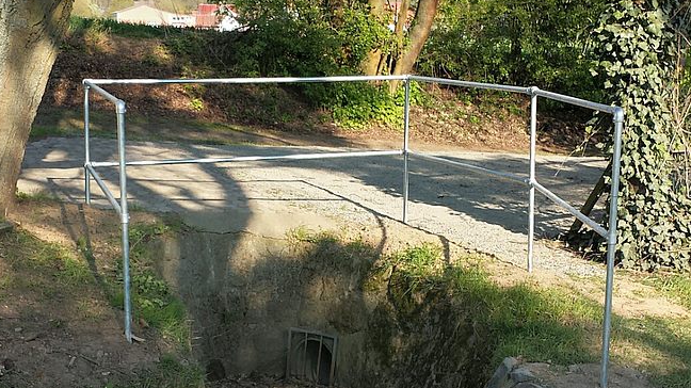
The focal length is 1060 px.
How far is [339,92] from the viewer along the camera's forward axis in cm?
1973

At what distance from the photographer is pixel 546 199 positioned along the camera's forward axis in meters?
11.8

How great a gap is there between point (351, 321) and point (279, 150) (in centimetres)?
602

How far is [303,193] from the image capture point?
1069cm

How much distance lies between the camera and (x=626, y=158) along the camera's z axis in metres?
8.53

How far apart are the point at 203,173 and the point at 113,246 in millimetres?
3553

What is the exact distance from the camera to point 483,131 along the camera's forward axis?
796 inches

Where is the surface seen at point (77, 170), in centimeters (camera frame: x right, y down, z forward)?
(-285, -25, 1119)

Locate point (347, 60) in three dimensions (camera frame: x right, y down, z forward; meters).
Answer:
(0.03, -2.54, 20.20)

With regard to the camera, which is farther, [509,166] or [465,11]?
[465,11]

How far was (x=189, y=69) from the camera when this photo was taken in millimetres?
20232

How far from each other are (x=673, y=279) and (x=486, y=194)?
149 inches

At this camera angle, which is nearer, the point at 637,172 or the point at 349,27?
the point at 637,172

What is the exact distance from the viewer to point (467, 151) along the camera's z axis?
58.4 ft

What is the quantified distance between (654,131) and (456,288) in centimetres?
205

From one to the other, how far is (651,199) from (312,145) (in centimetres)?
885

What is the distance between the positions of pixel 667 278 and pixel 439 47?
1359cm

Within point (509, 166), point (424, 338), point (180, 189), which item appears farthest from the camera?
point (509, 166)

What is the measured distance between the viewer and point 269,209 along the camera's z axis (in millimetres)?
9637

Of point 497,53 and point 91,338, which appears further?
point 497,53

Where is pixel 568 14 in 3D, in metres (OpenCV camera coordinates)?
(4.37, -3.52, 20.91)

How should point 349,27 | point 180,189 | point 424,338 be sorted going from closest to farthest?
point 424,338
point 180,189
point 349,27

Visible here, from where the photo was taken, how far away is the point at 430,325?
315 inches
